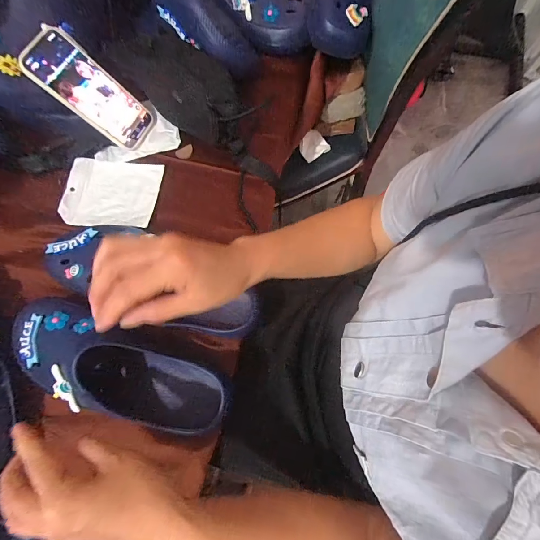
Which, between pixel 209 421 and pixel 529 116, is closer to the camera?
pixel 529 116

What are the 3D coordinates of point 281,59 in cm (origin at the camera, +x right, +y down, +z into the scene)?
(2.3, -38.6, 56.6)

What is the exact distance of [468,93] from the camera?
1267 mm

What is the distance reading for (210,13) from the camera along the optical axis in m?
0.52

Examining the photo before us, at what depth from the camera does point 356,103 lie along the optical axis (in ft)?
2.08

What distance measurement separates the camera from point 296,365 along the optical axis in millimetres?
453

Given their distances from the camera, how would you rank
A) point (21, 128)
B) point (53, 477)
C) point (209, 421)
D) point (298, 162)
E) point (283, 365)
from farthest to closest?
point (298, 162) → point (21, 128) → point (283, 365) → point (209, 421) → point (53, 477)

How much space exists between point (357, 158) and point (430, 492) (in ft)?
2.27

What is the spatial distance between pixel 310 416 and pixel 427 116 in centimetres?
134.7

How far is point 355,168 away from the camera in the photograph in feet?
2.43

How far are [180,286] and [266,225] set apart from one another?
276 mm

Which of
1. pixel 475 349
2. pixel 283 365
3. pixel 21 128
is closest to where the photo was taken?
pixel 475 349

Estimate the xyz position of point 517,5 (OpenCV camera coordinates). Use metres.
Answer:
(1.144, -1.216, 1.338)

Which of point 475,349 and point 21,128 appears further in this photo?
point 21,128

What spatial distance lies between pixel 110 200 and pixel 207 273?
1.128 feet

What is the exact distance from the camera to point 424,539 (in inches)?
7.84

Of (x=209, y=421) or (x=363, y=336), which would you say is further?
(x=209, y=421)

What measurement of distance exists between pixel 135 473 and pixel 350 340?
0.22 metres

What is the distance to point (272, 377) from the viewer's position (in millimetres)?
446

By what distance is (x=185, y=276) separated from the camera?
0.26m

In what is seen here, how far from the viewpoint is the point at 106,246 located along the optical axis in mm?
257

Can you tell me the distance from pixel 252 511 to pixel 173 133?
547mm

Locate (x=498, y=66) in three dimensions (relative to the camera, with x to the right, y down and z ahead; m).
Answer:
(0.972, -0.861, 1.237)
